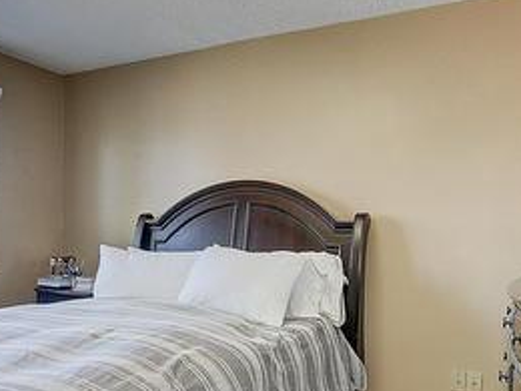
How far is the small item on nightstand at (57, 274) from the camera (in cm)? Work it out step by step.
Edges: (39, 278), (79, 278)
Actual span ≈ 31.3 cm
Span in pixels = 79 - 39 = 40 px
Focal length ≈ 530 px
Distance from the camera = focal length × actual span / span in pixels = 530 × 31.3 / 40 = 414.7 cm
